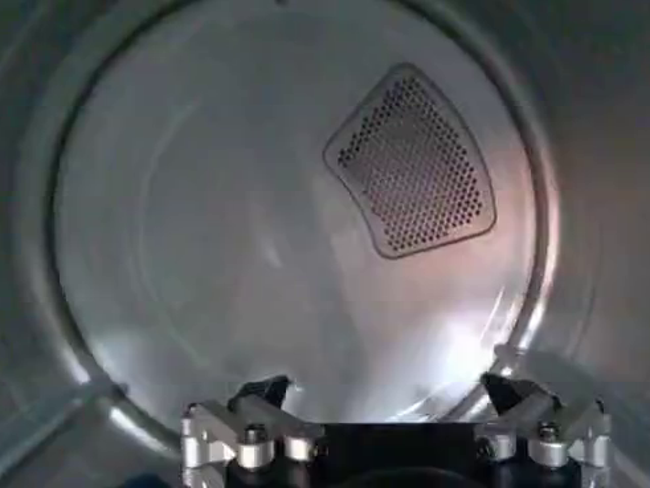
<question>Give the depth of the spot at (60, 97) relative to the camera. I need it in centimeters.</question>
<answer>50.5 centimeters.</answer>
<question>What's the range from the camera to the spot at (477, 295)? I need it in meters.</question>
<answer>Roughly 0.544 meters.</answer>
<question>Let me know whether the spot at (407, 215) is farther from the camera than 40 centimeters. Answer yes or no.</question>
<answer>Yes</answer>
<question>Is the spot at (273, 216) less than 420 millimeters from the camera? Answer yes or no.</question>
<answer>No</answer>
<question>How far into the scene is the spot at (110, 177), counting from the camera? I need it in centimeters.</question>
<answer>Roughly 54.8 centimeters.</answer>
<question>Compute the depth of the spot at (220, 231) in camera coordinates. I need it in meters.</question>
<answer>Somewhere near 0.571 meters.</answer>
